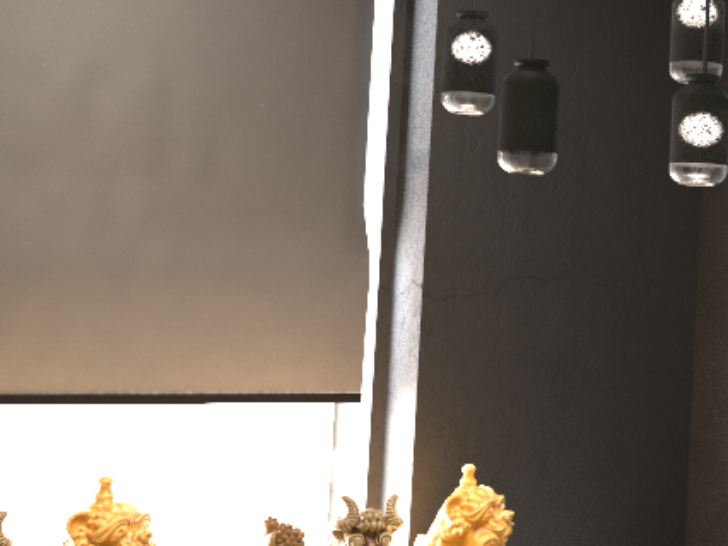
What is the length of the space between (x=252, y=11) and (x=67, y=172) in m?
0.76

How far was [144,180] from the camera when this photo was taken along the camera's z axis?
464cm

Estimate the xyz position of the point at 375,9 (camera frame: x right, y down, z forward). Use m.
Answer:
(0.04, -0.89, 5.10)

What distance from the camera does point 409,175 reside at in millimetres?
4929

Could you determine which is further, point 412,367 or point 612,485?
point 612,485

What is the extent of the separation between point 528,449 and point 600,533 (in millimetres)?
423

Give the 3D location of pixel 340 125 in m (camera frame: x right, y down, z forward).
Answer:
(-0.07, -0.48, 4.91)

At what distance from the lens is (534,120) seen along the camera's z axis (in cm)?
300

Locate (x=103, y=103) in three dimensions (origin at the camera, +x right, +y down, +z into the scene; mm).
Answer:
(-763, -503, 4582)

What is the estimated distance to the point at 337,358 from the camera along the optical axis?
493 centimetres

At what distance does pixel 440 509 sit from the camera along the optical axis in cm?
487

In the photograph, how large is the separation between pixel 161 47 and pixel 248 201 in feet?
1.77

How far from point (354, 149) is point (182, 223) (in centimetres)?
63

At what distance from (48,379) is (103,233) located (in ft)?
1.47

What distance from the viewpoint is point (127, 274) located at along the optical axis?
4.62m

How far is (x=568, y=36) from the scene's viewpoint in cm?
502

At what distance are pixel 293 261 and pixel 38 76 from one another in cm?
96

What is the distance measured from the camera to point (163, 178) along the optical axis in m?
4.67

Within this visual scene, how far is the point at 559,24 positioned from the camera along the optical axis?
5.01 metres

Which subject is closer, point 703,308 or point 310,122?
point 310,122
